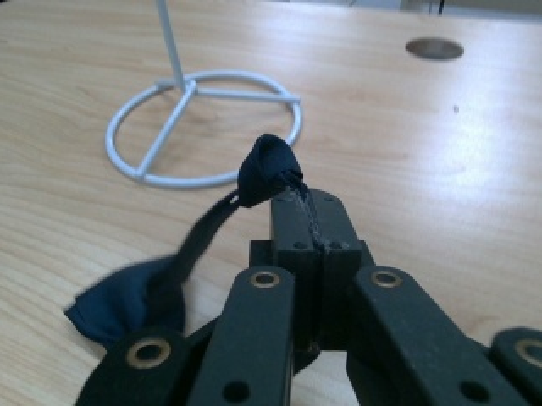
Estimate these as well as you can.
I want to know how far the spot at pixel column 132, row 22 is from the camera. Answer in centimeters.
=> 40.9 centimeters
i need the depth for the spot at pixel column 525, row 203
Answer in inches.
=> 7.7 inches
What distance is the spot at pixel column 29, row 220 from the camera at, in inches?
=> 8.1 inches
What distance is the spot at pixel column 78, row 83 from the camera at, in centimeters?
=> 31.6 centimeters
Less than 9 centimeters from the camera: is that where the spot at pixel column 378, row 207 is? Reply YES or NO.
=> NO
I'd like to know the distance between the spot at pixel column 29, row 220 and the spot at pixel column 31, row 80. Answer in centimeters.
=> 18.6 centimeters
